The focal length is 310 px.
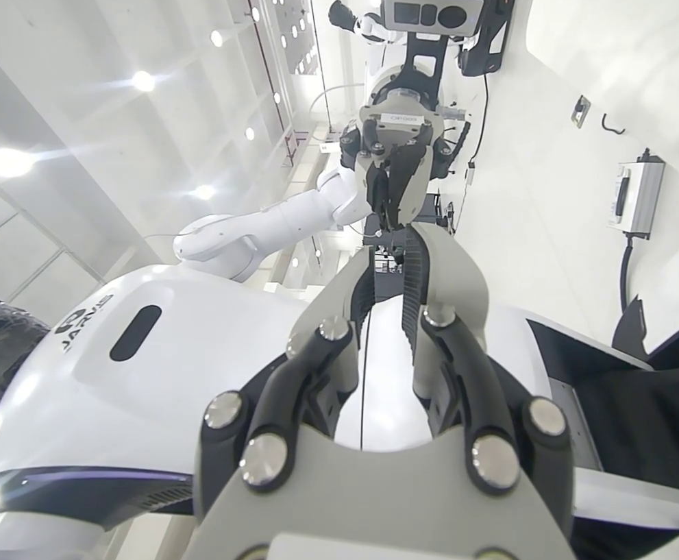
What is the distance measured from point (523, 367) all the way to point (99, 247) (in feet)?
20.316

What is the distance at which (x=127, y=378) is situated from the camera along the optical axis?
0.375 meters

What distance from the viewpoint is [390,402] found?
1.093 feet

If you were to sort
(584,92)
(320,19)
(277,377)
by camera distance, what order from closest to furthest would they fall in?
1. (277,377)
2. (584,92)
3. (320,19)

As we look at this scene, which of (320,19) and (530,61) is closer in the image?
(530,61)

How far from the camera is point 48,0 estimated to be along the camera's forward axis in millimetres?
3808

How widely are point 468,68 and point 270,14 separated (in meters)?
6.059

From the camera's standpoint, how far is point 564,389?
54.1cm

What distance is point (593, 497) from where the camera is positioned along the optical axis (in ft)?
1.069

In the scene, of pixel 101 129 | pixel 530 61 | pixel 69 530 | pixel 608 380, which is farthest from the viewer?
pixel 101 129

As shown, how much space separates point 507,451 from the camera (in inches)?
2.27

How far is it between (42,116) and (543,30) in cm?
559.6

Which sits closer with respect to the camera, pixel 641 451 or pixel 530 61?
pixel 641 451

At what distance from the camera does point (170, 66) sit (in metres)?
5.103

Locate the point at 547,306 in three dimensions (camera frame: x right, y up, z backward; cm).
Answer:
(117.7, -15.0, -158.4)

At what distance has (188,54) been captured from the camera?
5.298 meters

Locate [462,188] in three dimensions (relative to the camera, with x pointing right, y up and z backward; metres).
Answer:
(1.615, 1.201, -3.661)

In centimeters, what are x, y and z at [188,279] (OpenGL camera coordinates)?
(-20.3, 0.6, -46.0)

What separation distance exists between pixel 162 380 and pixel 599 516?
508mm

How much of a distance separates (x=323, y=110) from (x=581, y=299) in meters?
7.717

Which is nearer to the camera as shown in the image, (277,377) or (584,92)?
(277,377)

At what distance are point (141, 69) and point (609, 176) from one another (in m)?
6.178

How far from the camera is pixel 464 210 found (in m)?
3.705
